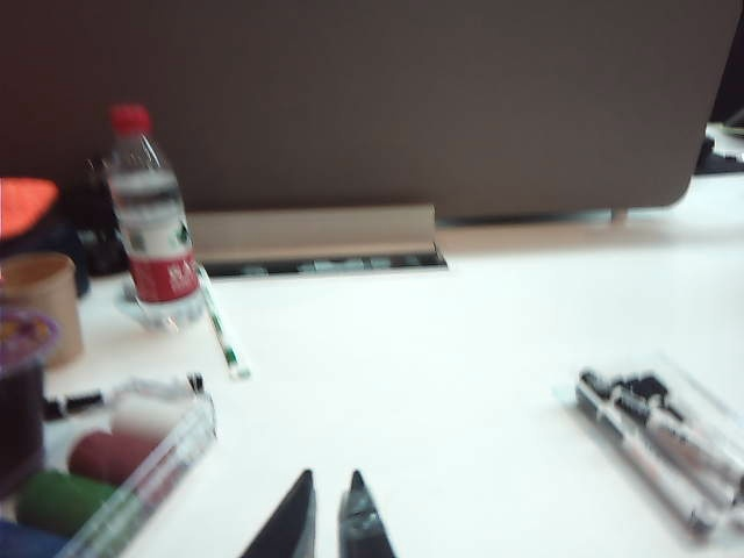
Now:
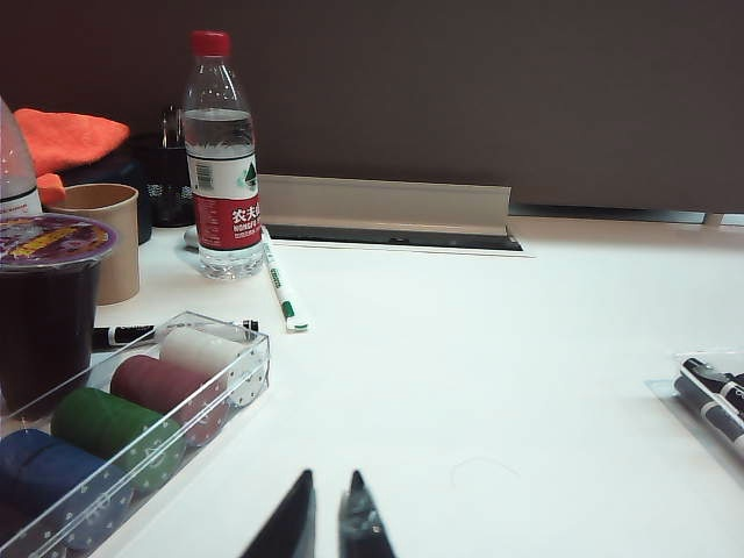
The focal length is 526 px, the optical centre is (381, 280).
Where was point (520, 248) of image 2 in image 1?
[446, 263]
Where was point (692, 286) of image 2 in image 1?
[596, 288]
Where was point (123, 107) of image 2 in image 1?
[48, 165]
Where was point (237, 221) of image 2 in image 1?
[173, 276]
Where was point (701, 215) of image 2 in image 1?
[608, 214]
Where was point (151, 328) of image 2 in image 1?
[100, 395]
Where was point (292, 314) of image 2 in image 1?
[235, 360]
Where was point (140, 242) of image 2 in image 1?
[79, 297]
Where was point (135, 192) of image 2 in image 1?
[69, 260]
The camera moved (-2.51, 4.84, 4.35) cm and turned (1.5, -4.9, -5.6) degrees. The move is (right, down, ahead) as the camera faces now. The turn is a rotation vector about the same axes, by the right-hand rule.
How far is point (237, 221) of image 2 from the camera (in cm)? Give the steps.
In image 1: (173, 276)
Lens distortion: small
Without the rotation = (173, 276) rotated by (-1.5, 4.9, 5.6) degrees = (224, 272)
Disparity in y = 272 - 221 = 51 px
Pixels from centre = 272 - 280 = -8 px
Depth = (focal length * move down - pixels from centre * move ahead) / disparity = (526 * 4.84 - (-8) * 4.35) / 51 = (2545.84 - (-34.8)) / 51 = 2580.64 / 51 = 50.6 cm
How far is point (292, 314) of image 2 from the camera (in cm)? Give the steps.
In image 1: (235, 360)
Lens distortion: small
Without the rotation = (235, 360) rotated by (-1.5, 4.9, 5.6) degrees = (274, 360)
Disparity in y = 360 - 314 = 46 px
Pixels from centre = 360 - 280 = 80 px
Depth = (focal length * move down - pixels from centre * move ahead) / disparity = (526 * 4.84 - 80 * 4.35) / 46 = (2545.84 - 348) / 46 = 2197.84 / 46 = 47.8 cm
